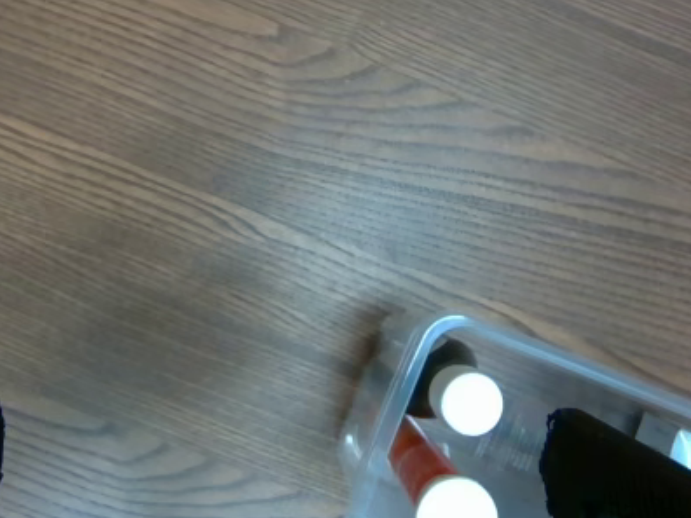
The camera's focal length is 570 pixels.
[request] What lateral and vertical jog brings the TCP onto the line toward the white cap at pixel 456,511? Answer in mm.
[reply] right 79 millimetres, down 140 millimetres
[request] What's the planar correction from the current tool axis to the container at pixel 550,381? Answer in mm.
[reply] right 190 millimetres, down 190 millimetres
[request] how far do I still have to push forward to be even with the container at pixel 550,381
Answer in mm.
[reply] 228 millimetres
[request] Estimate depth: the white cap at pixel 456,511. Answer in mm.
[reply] 237 millimetres
